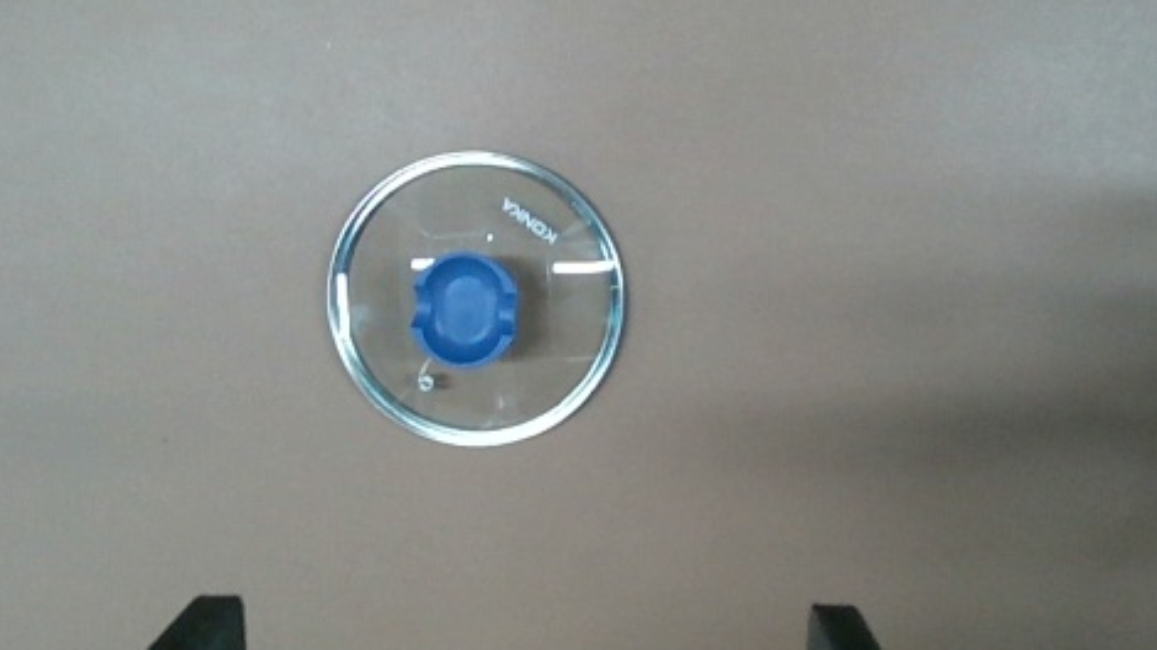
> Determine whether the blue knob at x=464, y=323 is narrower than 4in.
yes
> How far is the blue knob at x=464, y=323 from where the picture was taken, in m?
0.509m
